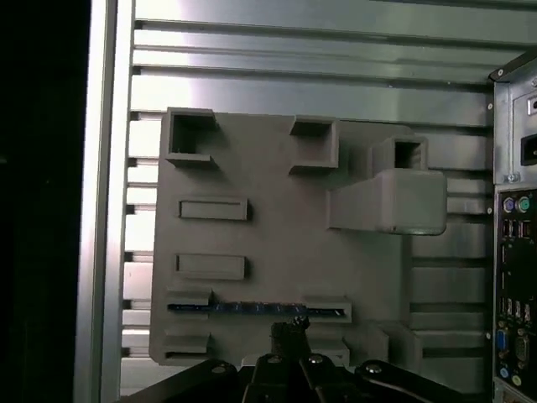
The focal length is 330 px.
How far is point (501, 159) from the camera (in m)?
0.29
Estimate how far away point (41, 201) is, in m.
1.03
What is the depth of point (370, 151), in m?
0.28
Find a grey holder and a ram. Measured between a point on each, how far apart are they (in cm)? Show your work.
Grey holder: at (286, 234), depth ~ 27.8 cm
Ram: at (252, 308), depth ~ 26.0 cm
Gap in the image plane ~ 6.3 cm
Depth gap = 27.8 - 26.0 = 1.8 cm
Straight-line distance = sqrt(gap in the image plane**2 + depth gap**2) = sqrt(6.3**2 + 1.8**2) = 6.6 cm
